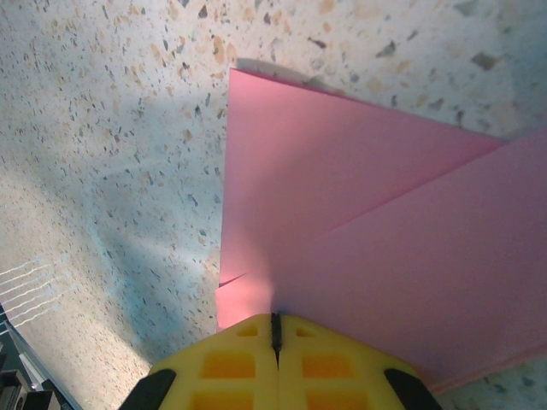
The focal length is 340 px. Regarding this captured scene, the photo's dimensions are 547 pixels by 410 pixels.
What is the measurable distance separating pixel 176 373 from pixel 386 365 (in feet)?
0.131

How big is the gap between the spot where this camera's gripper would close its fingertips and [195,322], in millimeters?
48

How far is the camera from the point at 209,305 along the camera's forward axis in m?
0.116

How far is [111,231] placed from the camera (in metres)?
0.149

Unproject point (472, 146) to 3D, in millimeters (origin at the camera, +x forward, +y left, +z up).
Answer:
(50, -30, 9)

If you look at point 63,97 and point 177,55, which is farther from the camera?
point 63,97

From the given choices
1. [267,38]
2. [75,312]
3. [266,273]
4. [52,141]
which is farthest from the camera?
[75,312]

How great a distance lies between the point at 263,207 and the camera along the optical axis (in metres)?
0.082

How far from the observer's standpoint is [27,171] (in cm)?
20.0

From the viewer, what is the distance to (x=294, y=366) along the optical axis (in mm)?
64

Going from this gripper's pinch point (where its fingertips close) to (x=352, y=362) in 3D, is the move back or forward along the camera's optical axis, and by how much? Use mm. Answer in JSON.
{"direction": "back", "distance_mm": 26}

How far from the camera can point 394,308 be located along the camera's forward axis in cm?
6.8

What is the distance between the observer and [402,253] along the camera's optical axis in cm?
6.3

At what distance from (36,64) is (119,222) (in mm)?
75

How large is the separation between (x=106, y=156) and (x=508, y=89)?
0.414ft

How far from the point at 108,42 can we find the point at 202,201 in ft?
0.185

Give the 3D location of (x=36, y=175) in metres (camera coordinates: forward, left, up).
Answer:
(0.192, 0.138, 0.019)

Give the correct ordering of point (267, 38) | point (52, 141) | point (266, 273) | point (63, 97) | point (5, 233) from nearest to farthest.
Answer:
point (267, 38) → point (266, 273) → point (63, 97) → point (52, 141) → point (5, 233)

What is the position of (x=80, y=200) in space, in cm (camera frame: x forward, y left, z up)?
(16.0, 9.4, 0.4)

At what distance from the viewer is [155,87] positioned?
9.4 cm

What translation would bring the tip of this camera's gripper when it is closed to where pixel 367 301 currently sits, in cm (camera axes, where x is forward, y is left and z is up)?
(-2.2, -1.8, 1.5)

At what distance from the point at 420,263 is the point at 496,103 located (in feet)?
0.096

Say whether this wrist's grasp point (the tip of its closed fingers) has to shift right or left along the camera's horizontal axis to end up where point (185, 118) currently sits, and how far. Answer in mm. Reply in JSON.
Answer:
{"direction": "left", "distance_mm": 25}

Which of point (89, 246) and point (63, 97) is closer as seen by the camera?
point (63, 97)

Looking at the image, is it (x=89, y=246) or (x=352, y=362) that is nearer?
(x=352, y=362)

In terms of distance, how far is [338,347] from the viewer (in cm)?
7.1
